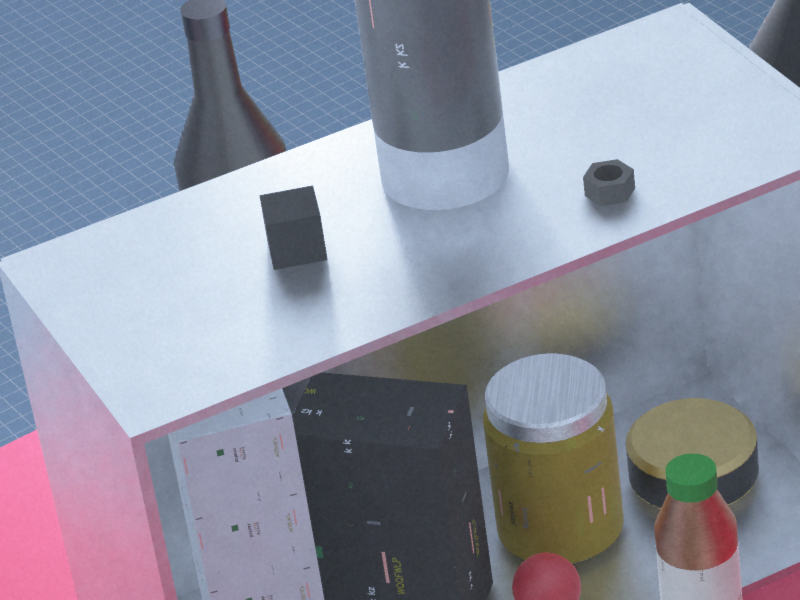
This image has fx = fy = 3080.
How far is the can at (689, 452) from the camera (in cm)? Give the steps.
Actual span ≈ 8.4 cm
Opposite edges: (627, 455), (757, 449)
Span in pixels = √((757 − 627)² + (455 − 449)²) = 130 px
Distance from the camera = focal length × actual span ÷ span in pixels = 3080 × 8.4 ÷ 130 = 199.0 cm
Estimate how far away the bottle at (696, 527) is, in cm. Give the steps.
Actual span ≈ 4.8 cm
Opposite edges: (654, 530), (736, 525)
Span in pixels = √((736 − 654)² + (530 − 525)²) = 82 px
Distance from the camera = focal length × actual span ÷ span in pixels = 3080 × 4.8 ÷ 82 = 180.3 cm
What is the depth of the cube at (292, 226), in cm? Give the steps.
Actual span ≈ 4.4 cm
Opposite edges: (286, 190), (300, 264)
Span in pixels = √((300 − 286)² + (264 − 190)²) = 75 px
Distance from the camera = focal length × actual span ÷ span in pixels = 3080 × 4.4 ÷ 75 = 180.7 cm
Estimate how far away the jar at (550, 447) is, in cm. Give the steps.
Actual span ≈ 12.8 cm
Opposite edges: (541, 354), (562, 556)
Span in pixels = √((562 − 541)² + (556 − 354)²) = 203 px
Distance from the camera = focal length × actual span ÷ span in pixels = 3080 × 12.8 ÷ 203 = 194.2 cm
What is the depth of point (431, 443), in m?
1.82
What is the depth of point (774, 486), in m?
2.00
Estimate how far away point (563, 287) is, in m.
2.00
